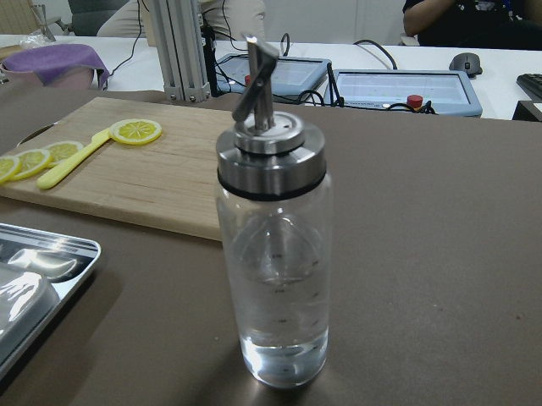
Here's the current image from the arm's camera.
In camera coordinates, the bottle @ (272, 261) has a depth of 19 cm.
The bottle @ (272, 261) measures 6 cm across.
